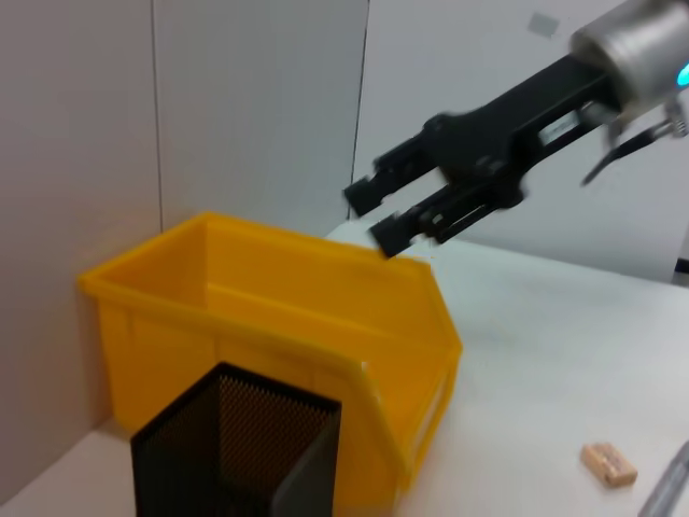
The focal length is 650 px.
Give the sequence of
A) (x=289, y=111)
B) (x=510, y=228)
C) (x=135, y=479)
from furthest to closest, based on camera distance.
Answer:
(x=510, y=228) > (x=289, y=111) > (x=135, y=479)

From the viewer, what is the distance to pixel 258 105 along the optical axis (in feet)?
1.85

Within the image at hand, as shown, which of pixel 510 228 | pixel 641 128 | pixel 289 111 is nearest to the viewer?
pixel 289 111

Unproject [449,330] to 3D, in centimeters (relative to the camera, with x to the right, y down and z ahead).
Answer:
(7.9, 4.9, 46.1)

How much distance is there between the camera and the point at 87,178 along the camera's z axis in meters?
0.39

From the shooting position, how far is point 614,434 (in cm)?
49.1

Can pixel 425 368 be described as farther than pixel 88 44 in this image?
Yes

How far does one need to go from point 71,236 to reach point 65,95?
8.1 centimetres

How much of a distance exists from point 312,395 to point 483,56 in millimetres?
543

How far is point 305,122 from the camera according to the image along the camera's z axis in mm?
667

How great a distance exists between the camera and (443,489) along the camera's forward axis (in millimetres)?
425

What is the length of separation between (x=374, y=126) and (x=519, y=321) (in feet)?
1.02

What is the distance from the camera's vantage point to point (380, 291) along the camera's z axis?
18.44 inches

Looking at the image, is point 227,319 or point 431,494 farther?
point 431,494

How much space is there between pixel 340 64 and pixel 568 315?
35.7 cm

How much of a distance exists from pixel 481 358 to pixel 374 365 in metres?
0.13

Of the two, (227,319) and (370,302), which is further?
(370,302)

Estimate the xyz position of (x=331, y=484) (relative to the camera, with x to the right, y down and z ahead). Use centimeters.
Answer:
(-0.3, 11.4, 33.6)

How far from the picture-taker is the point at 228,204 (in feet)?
1.83

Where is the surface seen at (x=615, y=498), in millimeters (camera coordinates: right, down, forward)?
(180, 154, 430)

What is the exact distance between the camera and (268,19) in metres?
0.55

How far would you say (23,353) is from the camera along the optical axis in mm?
372

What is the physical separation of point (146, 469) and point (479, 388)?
315 mm
